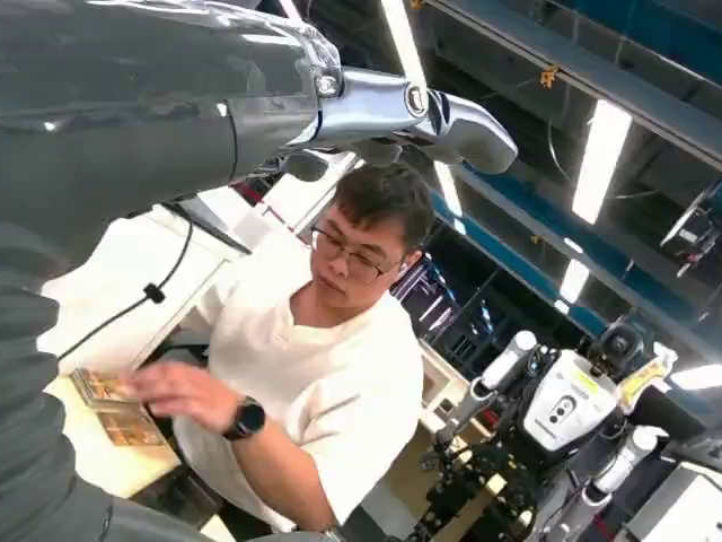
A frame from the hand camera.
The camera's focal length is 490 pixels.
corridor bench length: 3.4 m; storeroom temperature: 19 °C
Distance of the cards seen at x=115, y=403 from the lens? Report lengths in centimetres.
62.4

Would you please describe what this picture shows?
A tilted view of an indoor workspace shows a seated man in glasses reaching towards some printed cards, with a robotic hand above him and a robot in the background.

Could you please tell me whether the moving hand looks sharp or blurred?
Blurred by motion

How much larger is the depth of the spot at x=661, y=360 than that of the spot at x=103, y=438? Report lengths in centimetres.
119.5

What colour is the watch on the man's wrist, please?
Black

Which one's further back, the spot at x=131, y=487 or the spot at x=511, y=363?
spot at x=511, y=363

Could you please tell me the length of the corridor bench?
The corridor bench is 3.4 m long.

